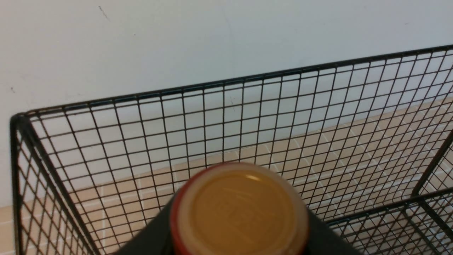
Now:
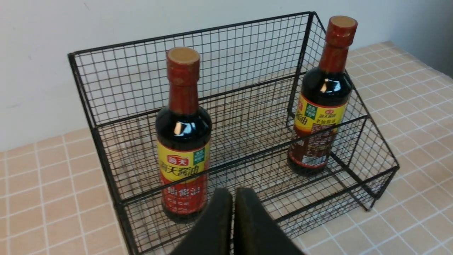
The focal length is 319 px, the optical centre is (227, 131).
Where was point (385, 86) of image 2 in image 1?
out of view
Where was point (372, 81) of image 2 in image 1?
out of view
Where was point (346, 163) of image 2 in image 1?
out of view
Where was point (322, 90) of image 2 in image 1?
out of view
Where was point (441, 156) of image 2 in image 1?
out of view
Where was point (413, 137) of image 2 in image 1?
out of view
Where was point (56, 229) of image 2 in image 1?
out of view
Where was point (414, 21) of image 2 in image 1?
out of view
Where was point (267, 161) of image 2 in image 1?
out of view
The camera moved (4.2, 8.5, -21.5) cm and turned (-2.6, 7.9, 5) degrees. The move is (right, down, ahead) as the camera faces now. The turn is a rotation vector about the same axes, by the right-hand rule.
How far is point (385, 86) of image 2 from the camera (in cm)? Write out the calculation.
Match in image 1: out of view, so can't triangulate
Depth by eye ≈ 79.7 cm
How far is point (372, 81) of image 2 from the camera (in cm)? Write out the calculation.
Match in image 1: out of view, so can't triangulate
Depth by eye ≈ 81.1 cm
